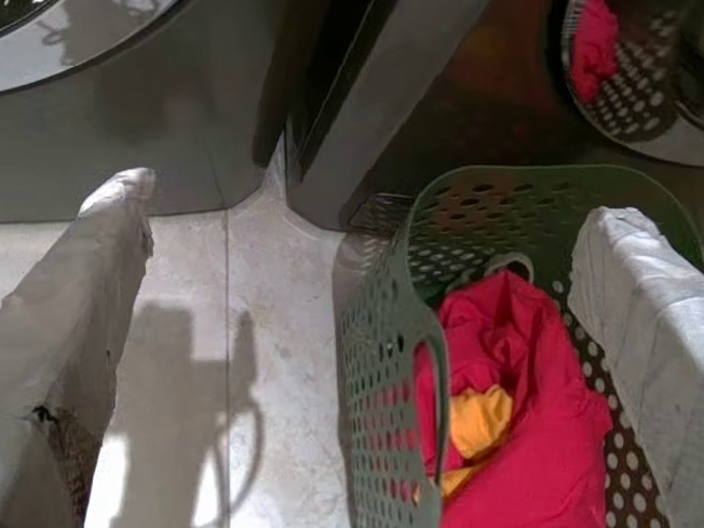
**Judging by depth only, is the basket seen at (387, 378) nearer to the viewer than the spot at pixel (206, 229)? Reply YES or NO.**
YES

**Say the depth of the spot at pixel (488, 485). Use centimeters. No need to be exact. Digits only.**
69

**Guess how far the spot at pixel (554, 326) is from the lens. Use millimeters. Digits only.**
720

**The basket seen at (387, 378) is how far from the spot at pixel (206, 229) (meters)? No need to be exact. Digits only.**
0.35

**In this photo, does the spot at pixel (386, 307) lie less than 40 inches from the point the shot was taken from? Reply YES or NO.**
YES

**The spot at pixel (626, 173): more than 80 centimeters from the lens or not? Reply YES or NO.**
NO

